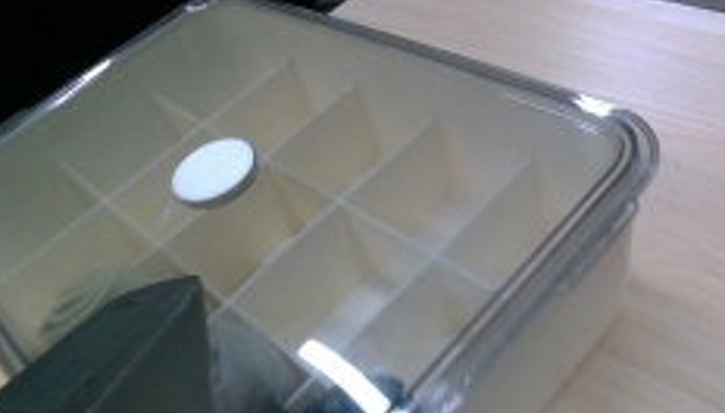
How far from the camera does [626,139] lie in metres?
0.225

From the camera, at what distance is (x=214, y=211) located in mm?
325

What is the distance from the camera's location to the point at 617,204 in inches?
8.19

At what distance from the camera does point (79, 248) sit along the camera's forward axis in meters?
0.351

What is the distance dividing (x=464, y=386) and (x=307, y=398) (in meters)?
0.059

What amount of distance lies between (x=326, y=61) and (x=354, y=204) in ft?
0.321

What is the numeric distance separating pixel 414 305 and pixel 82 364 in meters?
0.193

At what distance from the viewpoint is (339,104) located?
1.152ft

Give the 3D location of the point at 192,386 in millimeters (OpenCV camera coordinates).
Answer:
(-21, 23, 88)

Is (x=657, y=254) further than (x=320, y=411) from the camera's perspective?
Yes

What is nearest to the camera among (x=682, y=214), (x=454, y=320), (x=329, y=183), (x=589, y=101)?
(x=589, y=101)

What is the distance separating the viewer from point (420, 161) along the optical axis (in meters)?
0.320

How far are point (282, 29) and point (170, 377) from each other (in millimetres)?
318

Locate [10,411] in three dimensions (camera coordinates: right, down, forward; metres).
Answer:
(-0.032, 0.019, 0.065)

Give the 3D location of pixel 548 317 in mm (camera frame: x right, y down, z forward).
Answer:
(60, 36, 211)

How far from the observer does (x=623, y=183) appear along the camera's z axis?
0.211m

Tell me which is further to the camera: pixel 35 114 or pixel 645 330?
pixel 35 114

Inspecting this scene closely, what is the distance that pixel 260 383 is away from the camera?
0.736 feet

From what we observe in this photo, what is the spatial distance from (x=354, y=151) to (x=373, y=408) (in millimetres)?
186

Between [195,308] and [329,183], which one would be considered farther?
[329,183]

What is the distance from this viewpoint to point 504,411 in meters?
0.220

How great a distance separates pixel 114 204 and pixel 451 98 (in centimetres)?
17.7

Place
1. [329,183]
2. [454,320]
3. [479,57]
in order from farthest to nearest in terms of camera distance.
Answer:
1. [479,57]
2. [329,183]
3. [454,320]
